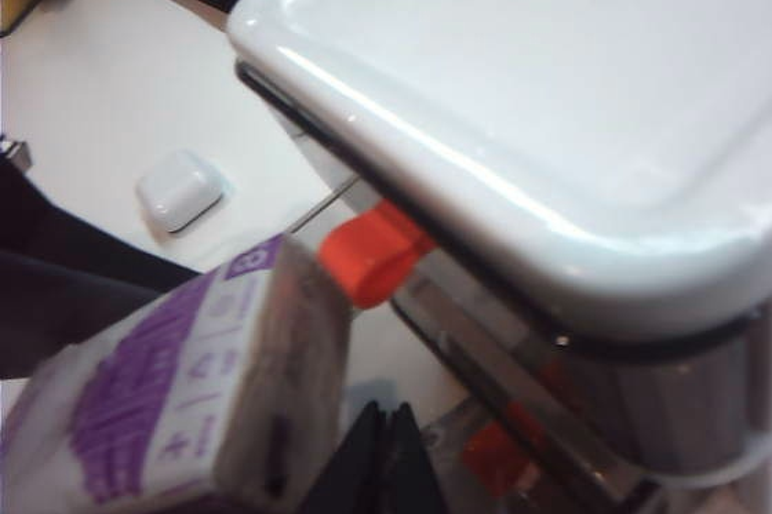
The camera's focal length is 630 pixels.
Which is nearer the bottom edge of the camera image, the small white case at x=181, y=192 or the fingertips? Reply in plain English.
The fingertips are nearer the bottom of the camera image than the small white case at x=181, y=192.
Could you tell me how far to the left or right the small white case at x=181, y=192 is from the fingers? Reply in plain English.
15.1 cm left, more or less.
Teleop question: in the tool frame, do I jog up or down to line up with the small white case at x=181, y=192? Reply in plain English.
Move down.
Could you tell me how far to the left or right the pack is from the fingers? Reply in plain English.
3.6 cm left, more or less.
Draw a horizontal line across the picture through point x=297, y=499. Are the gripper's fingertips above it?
Yes.
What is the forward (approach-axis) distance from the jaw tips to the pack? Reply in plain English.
Roughly 0.7 cm ahead of the tips.
